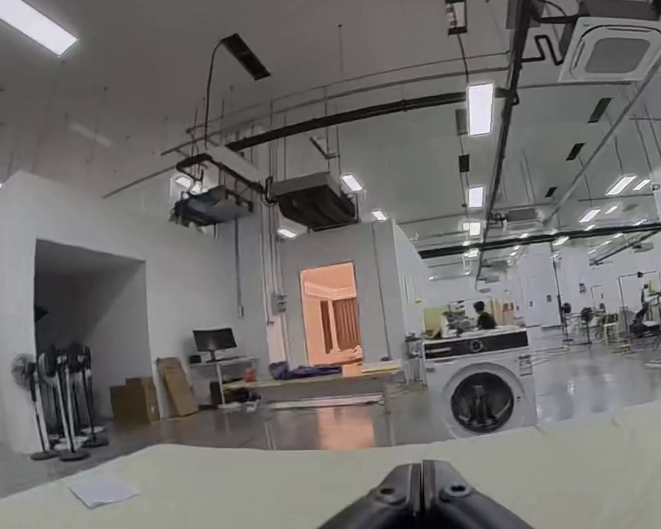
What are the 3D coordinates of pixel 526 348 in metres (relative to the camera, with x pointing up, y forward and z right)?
(-0.452, 1.837, 1.042)

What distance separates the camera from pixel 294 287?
782.3cm

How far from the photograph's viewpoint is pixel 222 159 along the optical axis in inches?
201.03

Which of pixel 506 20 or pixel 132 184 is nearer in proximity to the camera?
pixel 506 20

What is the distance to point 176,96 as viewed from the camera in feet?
21.17

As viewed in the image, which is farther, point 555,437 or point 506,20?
point 506,20

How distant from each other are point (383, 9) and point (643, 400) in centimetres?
586.3

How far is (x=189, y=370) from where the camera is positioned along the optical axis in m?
6.03

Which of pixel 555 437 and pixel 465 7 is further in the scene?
pixel 465 7

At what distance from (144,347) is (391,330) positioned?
4.32 meters

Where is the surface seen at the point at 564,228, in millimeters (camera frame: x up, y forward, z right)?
(949, 7797, 5405)

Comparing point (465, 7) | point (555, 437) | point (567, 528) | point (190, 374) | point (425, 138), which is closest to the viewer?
point (567, 528)

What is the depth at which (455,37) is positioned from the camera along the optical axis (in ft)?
17.32

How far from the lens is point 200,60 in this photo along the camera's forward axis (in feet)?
18.52

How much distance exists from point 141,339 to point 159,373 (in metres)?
0.58

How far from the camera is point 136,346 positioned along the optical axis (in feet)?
18.12

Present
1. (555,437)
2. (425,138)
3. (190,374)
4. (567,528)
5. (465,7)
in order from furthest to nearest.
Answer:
1. (425,138)
2. (190,374)
3. (465,7)
4. (555,437)
5. (567,528)

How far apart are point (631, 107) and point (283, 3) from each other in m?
5.88

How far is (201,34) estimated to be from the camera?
5061mm

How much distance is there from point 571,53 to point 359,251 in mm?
5324

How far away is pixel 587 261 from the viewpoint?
7.00 m

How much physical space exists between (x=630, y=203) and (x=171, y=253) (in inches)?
383.92

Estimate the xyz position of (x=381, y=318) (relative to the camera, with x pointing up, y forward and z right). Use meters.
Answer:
(-1.018, 7.165, 0.943)
